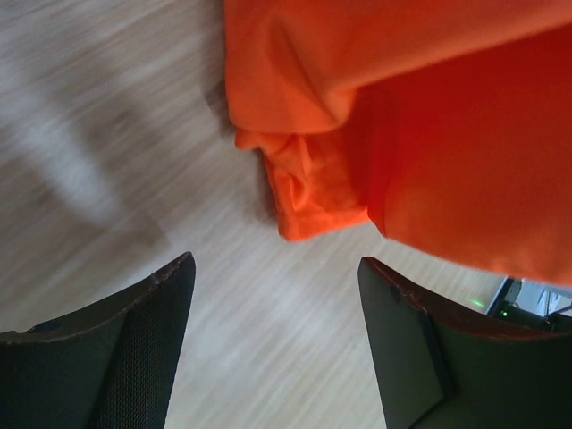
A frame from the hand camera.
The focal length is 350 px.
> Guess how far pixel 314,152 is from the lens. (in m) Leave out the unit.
0.178
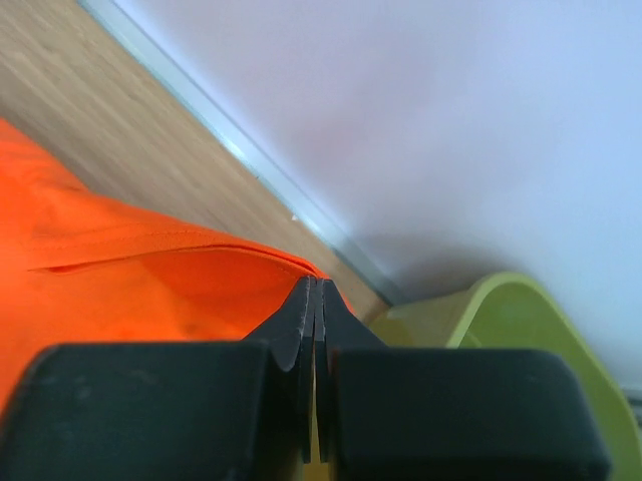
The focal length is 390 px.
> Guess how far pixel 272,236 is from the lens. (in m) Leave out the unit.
0.407
